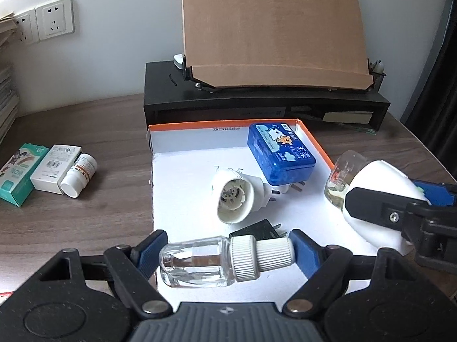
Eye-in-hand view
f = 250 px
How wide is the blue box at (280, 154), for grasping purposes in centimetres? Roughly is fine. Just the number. 6
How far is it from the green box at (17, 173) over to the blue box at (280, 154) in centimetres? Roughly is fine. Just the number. 37
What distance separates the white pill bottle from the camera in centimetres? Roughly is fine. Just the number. 28
